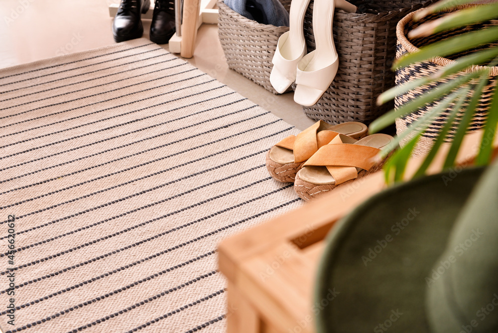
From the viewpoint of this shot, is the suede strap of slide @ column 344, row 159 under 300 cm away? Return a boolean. true
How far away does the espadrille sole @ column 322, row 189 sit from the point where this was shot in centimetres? around 132 cm
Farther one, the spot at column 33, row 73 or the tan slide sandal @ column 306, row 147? the spot at column 33, row 73
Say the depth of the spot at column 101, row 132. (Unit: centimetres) around 159 cm
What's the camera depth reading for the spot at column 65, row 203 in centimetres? around 136 cm
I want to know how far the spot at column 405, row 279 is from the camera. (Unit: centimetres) around 72 cm
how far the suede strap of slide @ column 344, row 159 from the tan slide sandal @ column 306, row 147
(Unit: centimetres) around 10 cm
